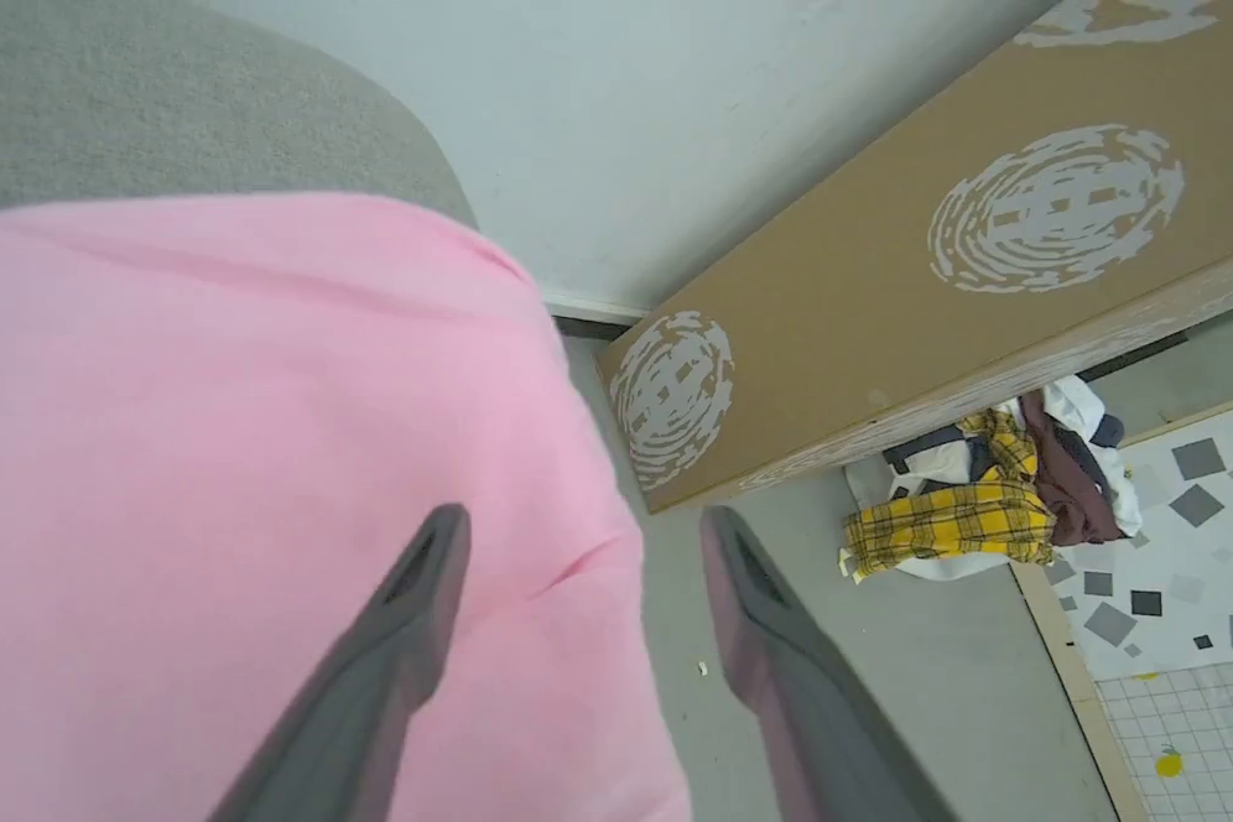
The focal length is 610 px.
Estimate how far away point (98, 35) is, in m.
0.22
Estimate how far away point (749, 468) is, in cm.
70.3
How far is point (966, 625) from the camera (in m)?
1.25
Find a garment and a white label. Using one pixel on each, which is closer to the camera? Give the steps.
Garment: at (983, 515), depth ≈ 90.4 cm
White label: at (1061, 212), depth ≈ 46.1 cm
Compare the depths: 46.1 < 90.4
Answer: white label
